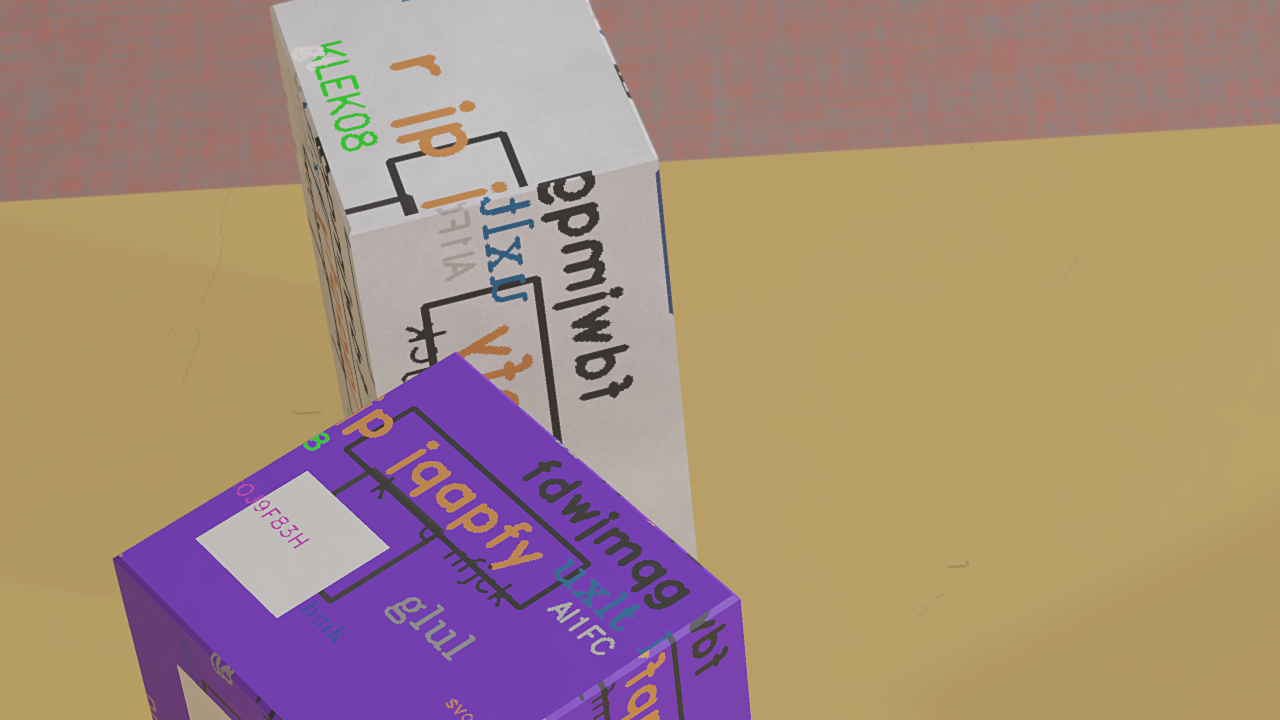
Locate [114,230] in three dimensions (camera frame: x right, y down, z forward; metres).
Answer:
(-0.128, -0.032, 0.971)

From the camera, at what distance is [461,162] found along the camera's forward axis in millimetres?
793

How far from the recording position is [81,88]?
2294 mm

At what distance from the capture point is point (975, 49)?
7.409 feet

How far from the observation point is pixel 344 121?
805 millimetres

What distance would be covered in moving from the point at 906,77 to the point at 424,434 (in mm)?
1648

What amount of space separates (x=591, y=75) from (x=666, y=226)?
0.15 metres

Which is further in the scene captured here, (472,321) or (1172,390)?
(1172,390)

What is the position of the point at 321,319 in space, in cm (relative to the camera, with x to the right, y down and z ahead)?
(-7.5, -1.0, 94.4)

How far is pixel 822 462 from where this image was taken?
0.90m

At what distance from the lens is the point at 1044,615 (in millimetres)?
861

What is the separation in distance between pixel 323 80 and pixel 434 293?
52 mm

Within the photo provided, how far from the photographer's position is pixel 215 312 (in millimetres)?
948

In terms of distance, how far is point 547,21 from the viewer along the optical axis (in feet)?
2.70

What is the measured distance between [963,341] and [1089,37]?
1360mm

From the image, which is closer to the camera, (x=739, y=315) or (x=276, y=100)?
(x=739, y=315)
